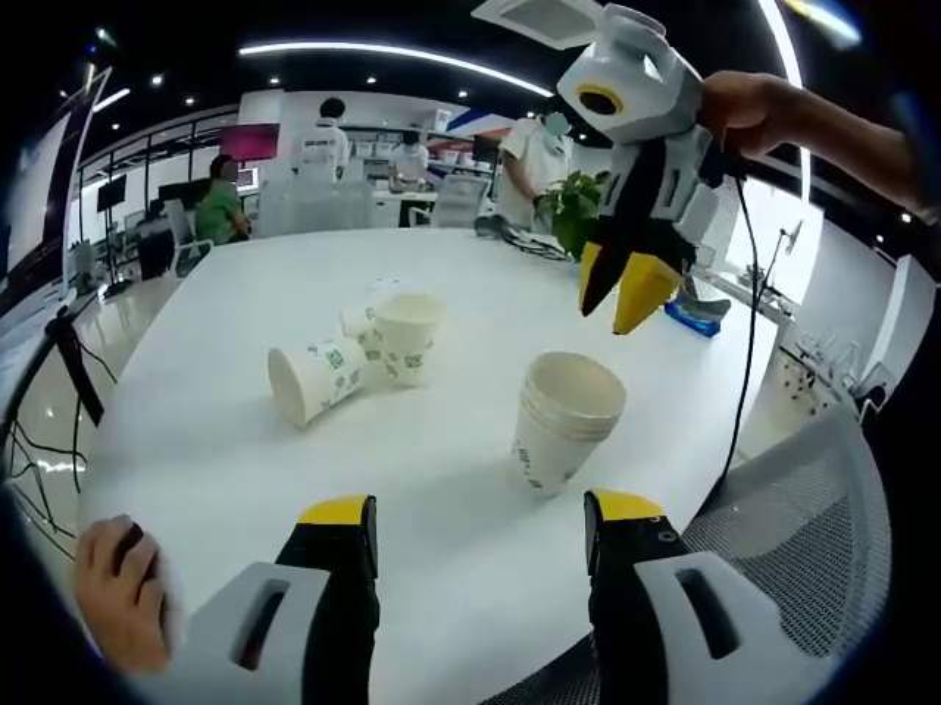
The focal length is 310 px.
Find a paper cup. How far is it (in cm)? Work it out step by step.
Location: (409, 316)
Endpoints: (409, 294), (409, 385)
Size in the image = 385 - 294 = 91 px
True size ≈ 9.8 cm
Depth = focal length × true size / size in the image = 310 × 9.8 / 91 = 33.4 cm
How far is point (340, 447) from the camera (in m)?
0.244
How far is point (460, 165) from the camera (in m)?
4.302
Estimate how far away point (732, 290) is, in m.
2.562
